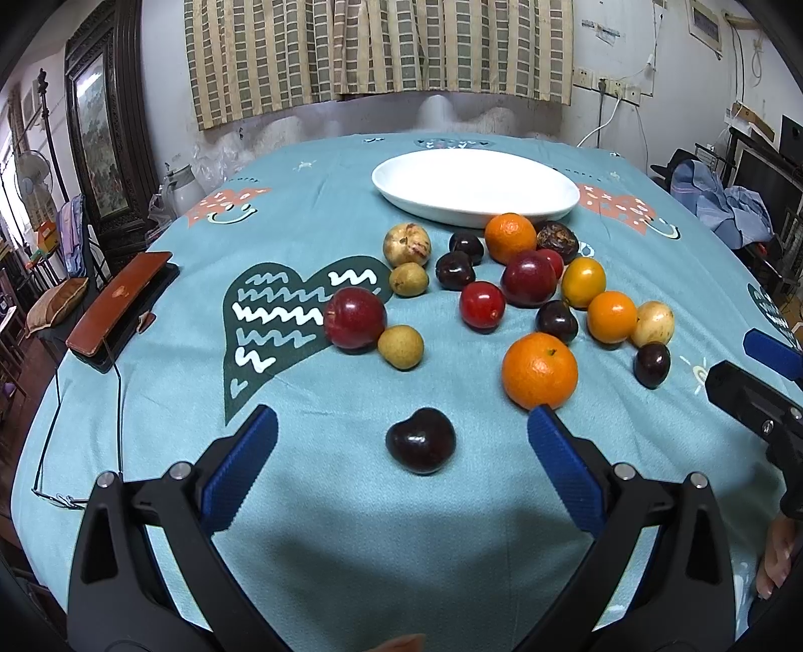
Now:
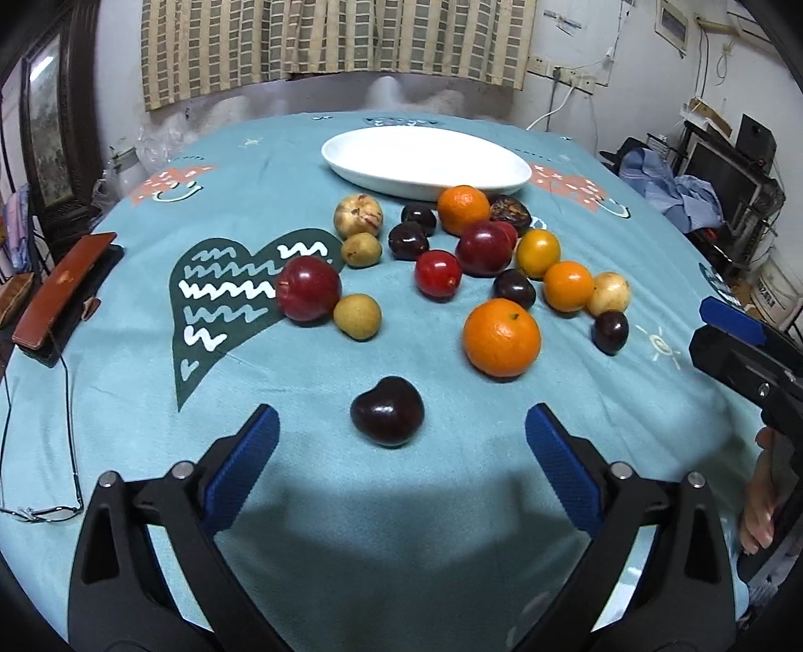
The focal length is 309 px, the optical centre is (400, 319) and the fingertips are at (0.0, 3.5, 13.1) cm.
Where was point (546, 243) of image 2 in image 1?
[591, 272]
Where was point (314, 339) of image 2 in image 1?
[359, 367]
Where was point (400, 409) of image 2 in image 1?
[432, 440]
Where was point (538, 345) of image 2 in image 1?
[575, 381]
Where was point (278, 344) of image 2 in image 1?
[324, 370]
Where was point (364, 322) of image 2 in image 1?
[406, 354]
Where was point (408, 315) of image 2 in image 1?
[451, 346]
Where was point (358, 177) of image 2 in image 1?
[408, 204]
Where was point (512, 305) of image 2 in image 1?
[551, 340]
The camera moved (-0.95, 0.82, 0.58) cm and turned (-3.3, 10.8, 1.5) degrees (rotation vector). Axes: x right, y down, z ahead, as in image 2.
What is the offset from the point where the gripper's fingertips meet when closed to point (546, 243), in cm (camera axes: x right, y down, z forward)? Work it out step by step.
In image 1: (591, 272)
Lens distortion: too large to triangulate
Depth by eye ≈ 21.2 cm
Right of the camera ≈ 11.1 cm
Down from the camera ≈ -5.8 cm
From the fingertips = (right, down, depth) - fingertips = (11.1, -5.8, 21.2) - (0.0, 3.5, 13.1) = (11.1, -9.3, 8.1) cm
Is that point where the fingertips would close? no
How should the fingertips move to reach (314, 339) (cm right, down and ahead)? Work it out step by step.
In image 1: (359, 367)
Lens distortion: too large to triangulate
Depth by eye ≈ 17.1 cm
Right of the camera ≈ -4.9 cm
Down from the camera ≈ 1.2 cm
From the fingertips = (right, down, depth) - fingertips = (-4.9, 1.2, 17.1) - (0.0, 3.5, 13.1) = (-4.9, -2.3, 4.0) cm
Is that point where the fingertips would close? no
